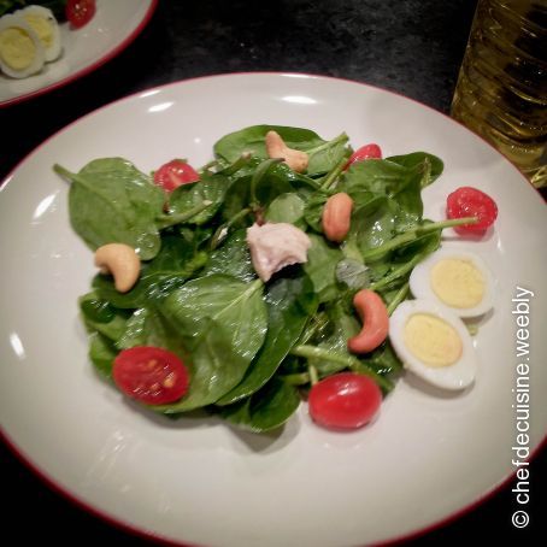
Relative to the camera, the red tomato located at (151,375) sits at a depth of 0.277 meters.
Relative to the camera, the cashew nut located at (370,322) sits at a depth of 0.292 meters.
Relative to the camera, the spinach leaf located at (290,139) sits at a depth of 0.359 meters.
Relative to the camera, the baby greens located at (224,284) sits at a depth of 0.302 meters.
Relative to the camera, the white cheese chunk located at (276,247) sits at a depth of 0.296 meters.
